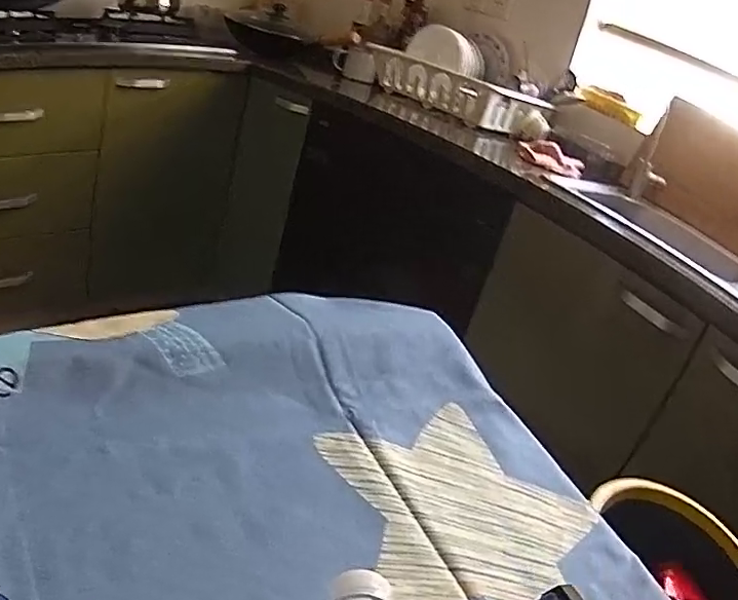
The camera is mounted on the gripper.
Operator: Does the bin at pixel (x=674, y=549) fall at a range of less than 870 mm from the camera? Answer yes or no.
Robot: yes
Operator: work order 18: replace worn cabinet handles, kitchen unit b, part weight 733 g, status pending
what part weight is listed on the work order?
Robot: 733 g
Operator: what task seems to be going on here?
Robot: it's not clear, since nothing is visibly being handled.
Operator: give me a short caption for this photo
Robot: kitchen with a star-patterned cloth
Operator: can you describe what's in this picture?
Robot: a kitchen with dark counters, a sink, a dish rack full of plates and a blue cloth with a big star on it in the foreground.
